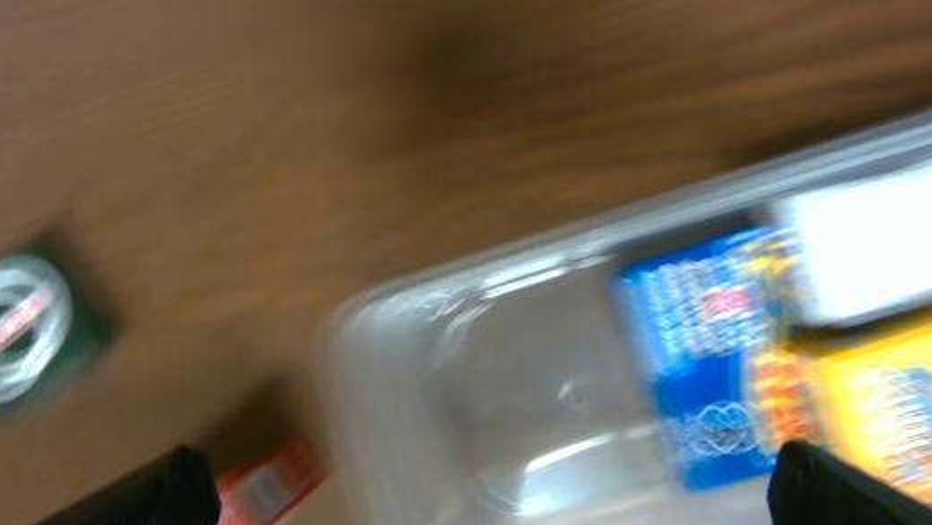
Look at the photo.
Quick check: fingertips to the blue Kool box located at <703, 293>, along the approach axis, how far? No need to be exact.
About 0.14m.
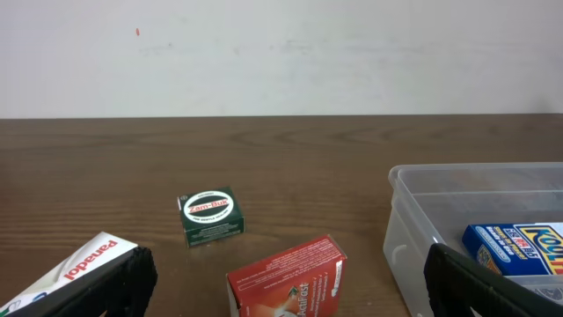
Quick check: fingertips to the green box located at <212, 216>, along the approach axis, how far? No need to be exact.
About 0.18m.
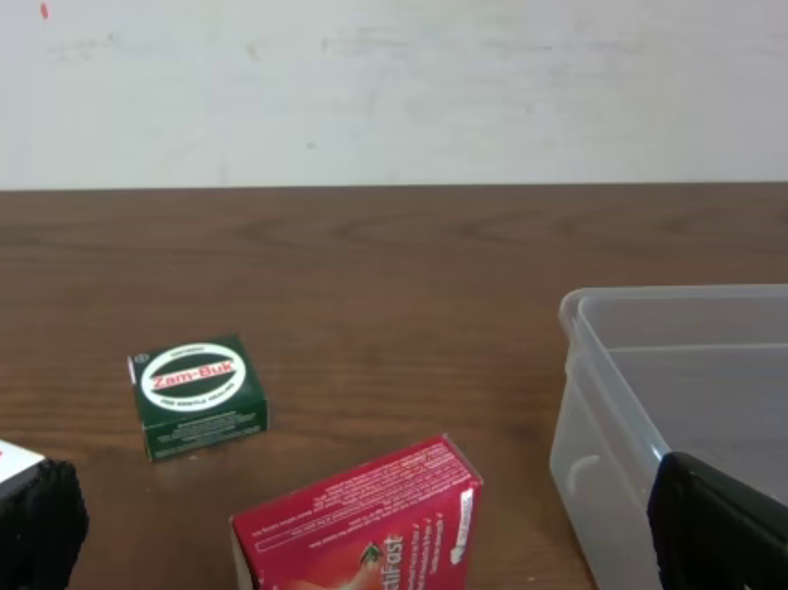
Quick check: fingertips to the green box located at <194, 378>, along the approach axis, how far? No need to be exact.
About 0.20m.
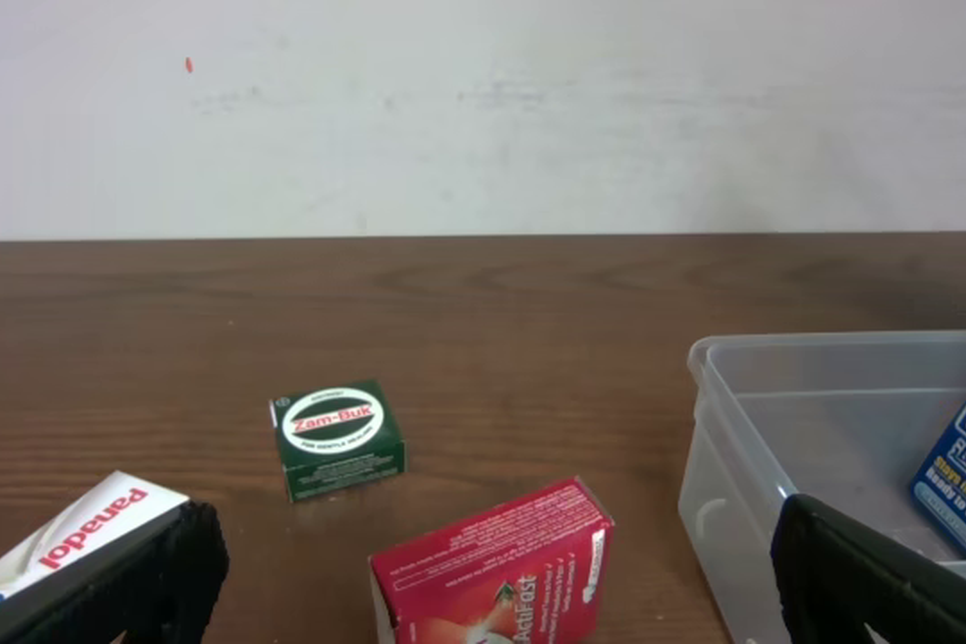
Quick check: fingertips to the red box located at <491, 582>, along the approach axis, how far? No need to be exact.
About 0.07m.
